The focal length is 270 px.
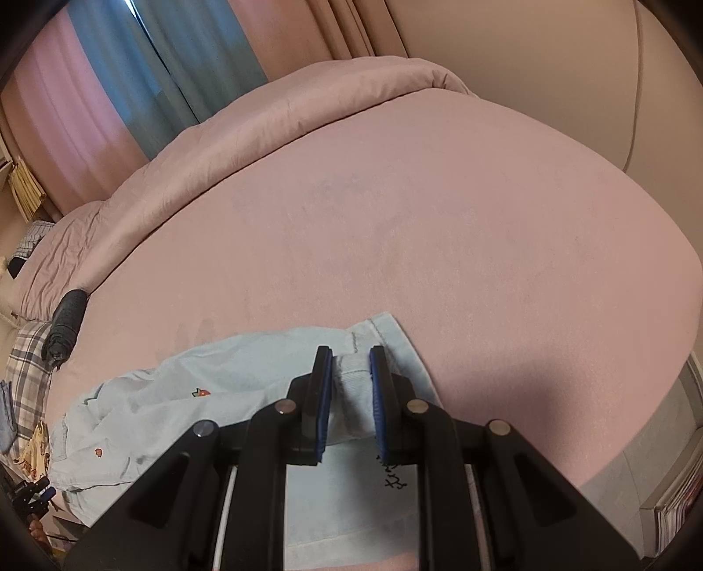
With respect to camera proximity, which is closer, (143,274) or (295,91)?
(143,274)

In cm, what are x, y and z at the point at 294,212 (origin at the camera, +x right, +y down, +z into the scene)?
(-7.2, -9.3, 31.8)

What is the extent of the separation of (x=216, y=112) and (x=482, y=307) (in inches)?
53.15

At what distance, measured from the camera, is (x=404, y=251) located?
0.22 meters

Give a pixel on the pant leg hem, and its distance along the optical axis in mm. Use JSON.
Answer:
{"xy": [351, 377], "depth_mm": 124}

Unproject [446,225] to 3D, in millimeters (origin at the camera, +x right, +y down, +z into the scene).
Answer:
(80, -55, 220)

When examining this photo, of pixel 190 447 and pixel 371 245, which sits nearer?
pixel 190 447

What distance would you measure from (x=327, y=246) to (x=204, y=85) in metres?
1.27

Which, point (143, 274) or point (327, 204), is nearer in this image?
point (327, 204)

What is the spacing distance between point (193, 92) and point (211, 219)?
1020 millimetres

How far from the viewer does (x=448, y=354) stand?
156 millimetres

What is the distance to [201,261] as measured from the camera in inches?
13.41

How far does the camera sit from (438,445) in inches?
2.37

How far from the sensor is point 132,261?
505 mm

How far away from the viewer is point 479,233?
0.20 m

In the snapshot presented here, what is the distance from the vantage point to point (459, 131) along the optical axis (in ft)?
1.02

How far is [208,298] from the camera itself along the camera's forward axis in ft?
0.91

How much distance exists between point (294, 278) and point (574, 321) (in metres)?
0.23

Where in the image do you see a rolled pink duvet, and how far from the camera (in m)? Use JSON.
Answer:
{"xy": [263, 128], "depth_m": 0.479}
